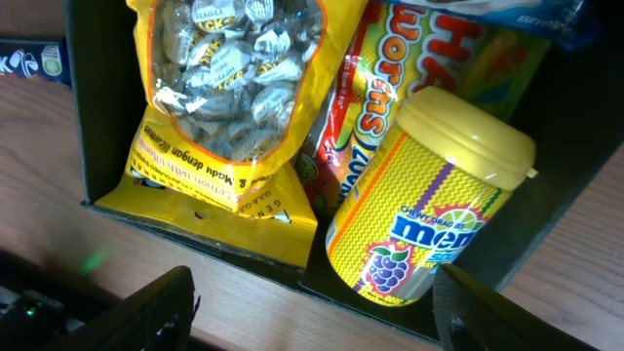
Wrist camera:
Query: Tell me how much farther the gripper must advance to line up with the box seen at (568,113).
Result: Roughly 45 millimeters.
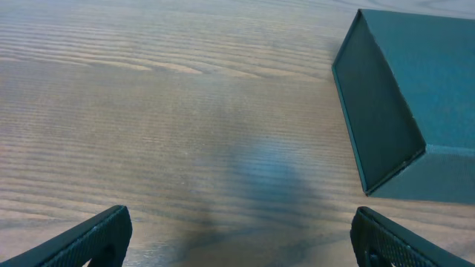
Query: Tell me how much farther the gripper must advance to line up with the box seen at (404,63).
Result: Roughly 141 millimeters.
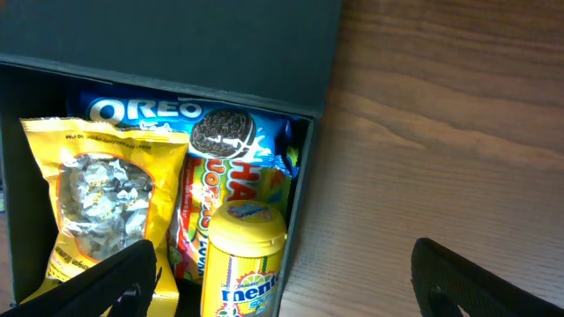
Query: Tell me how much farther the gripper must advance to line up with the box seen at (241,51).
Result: Roughly 94 millimeters.
